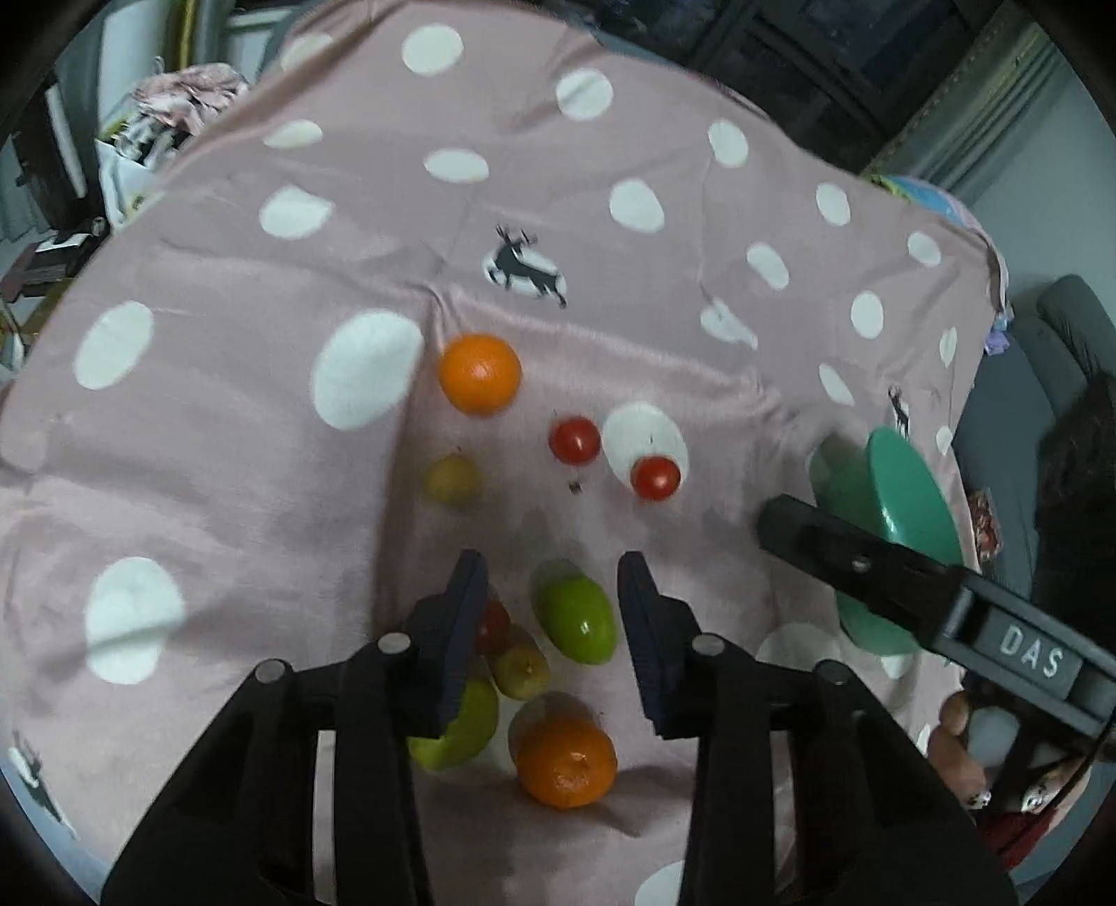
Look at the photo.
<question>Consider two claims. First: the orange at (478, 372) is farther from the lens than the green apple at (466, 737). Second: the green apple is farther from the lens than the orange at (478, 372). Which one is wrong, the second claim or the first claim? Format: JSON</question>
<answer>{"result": "the second claim"}</answer>
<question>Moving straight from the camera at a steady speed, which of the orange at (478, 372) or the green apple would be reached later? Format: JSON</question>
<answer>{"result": "the orange"}</answer>
